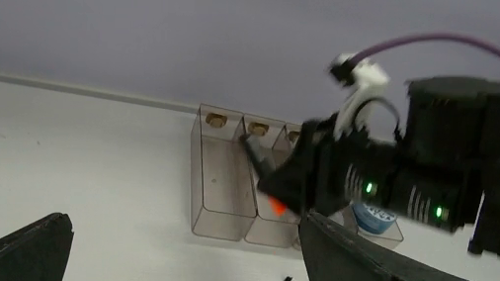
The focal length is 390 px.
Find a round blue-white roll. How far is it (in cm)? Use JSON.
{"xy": [375, 221], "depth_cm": 57.2}
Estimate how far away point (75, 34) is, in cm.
65.6
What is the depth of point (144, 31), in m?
0.663
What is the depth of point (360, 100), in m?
0.333
